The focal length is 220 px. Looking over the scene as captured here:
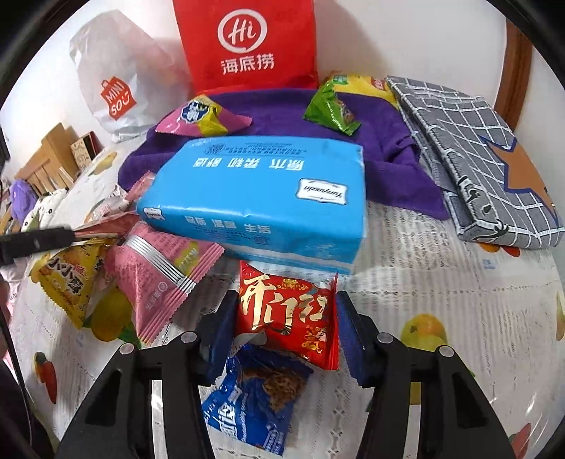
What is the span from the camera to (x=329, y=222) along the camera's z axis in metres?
0.11

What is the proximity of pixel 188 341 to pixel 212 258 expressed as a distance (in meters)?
0.07

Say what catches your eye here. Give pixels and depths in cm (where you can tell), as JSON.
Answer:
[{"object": "white Miniso bag", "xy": [117, 92]}, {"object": "red Haidilao bag", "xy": [247, 46]}, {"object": "pink packet", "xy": [155, 275], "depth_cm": 11.2}, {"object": "blue packet", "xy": [254, 399], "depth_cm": 8.7}, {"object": "pink-yellow packet", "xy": [201, 118], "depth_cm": 22.1}, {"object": "green packet", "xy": [332, 109], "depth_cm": 23.7}]

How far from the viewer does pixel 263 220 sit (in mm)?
112

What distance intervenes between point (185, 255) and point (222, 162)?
6.6 cm

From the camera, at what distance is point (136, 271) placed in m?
0.11

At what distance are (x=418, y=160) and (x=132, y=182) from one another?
1.105ft

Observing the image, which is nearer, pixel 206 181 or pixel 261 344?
pixel 261 344

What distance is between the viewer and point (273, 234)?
119 mm

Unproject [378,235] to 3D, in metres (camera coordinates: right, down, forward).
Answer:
(0.074, -0.004, 0.165)

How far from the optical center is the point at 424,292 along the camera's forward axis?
0.13 metres

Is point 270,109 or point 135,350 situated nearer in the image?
point 135,350

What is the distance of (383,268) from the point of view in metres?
0.15

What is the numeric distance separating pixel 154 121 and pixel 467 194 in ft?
1.66

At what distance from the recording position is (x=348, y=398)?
9.9 cm

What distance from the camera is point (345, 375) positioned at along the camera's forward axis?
10.8 centimetres

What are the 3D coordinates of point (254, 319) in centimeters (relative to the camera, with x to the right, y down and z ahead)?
(-1.5, 3.6, 9.5)

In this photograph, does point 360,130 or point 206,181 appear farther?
point 360,130
